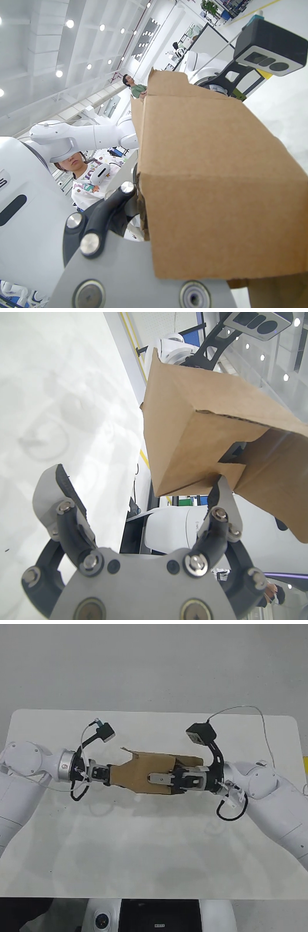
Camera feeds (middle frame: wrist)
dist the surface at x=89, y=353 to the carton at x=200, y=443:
0.410 m
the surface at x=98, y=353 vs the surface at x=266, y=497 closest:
the surface at x=266, y=497
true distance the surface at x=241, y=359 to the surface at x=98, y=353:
6.568 m
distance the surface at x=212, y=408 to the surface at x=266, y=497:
0.081 m
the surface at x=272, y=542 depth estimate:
0.320 m
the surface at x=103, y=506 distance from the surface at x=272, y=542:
0.408 m
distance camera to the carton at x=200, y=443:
0.085 m
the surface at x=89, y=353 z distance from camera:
0.330 m
